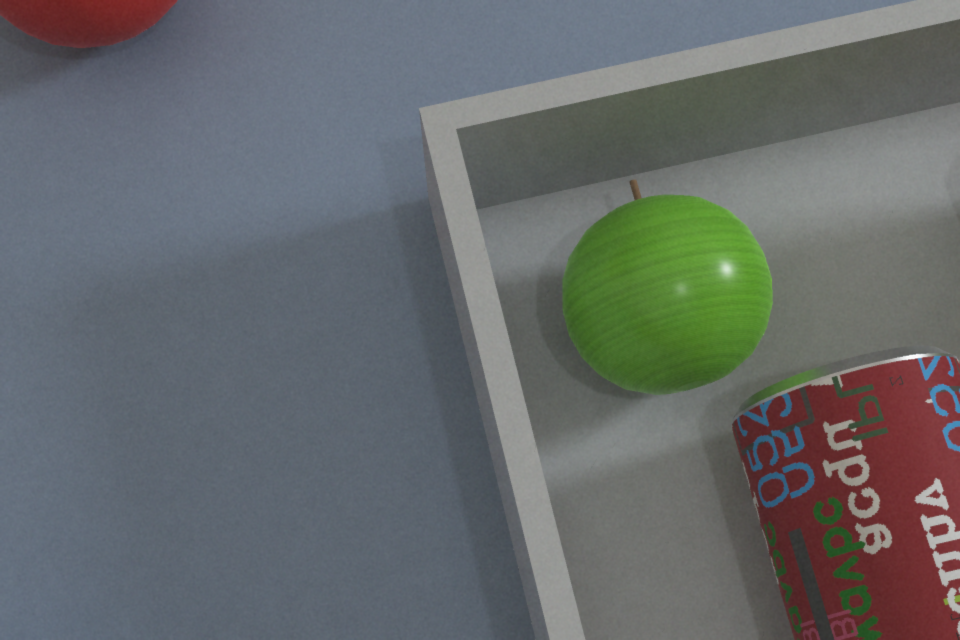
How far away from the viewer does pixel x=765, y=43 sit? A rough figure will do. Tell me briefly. Approximately 45 centimeters.
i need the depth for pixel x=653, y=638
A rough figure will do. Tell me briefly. That's 47 centimeters.
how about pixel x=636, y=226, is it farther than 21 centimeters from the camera Yes.
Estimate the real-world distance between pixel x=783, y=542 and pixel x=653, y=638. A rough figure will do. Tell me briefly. 6 centimeters or so.
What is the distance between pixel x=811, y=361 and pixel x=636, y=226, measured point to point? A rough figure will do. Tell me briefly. approx 10 centimeters
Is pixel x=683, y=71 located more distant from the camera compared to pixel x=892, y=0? No.
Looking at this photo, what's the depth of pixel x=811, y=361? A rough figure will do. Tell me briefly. I'd say 50 centimeters.
